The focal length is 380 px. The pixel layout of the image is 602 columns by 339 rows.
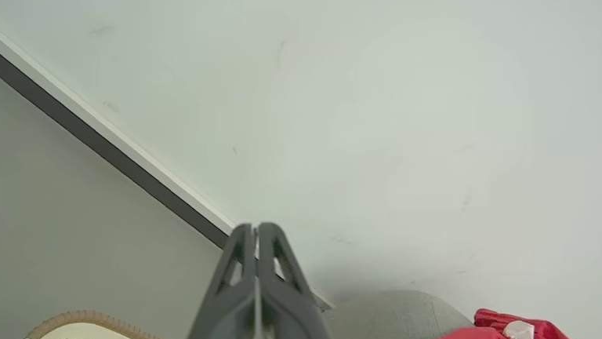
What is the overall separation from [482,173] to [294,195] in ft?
1.055

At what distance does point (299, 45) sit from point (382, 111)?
0.168 m

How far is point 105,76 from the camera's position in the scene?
0.597 metres

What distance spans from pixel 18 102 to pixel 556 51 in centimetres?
82.0

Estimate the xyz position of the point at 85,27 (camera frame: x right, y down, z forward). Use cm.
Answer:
(-32.3, -21.5, 55.4)

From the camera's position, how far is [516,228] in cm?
76.5

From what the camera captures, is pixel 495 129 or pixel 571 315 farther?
pixel 571 315

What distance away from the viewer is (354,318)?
0.687 meters

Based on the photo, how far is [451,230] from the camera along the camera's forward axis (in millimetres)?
768

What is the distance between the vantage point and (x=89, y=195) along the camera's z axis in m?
0.607

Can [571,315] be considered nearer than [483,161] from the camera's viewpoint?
No

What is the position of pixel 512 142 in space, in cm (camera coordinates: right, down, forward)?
(33.3, -4.1, 66.4)

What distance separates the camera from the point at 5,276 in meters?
0.432

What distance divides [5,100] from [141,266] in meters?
0.354

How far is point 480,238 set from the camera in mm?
780

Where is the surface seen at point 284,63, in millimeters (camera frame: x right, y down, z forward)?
(-27, -157, 590)

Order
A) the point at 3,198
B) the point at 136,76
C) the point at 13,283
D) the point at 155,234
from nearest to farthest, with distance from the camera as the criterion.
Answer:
1. the point at 13,283
2. the point at 3,198
3. the point at 136,76
4. the point at 155,234

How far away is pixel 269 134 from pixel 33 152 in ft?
1.266

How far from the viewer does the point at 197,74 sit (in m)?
0.596

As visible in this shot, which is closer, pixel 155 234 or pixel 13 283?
pixel 13 283

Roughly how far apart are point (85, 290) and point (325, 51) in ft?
1.626

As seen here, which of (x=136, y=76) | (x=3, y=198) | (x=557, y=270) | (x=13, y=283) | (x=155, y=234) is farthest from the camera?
(x=557, y=270)

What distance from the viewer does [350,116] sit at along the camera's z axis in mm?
638
